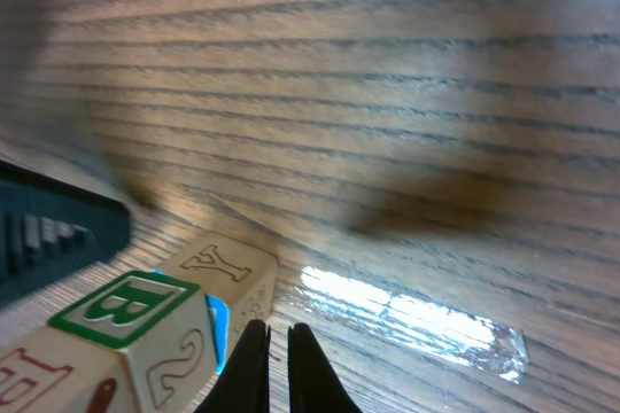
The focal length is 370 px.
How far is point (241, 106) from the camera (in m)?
0.116
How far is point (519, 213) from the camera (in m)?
0.092
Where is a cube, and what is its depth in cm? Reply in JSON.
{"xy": [140, 317], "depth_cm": 9.2}
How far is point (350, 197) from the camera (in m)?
0.111
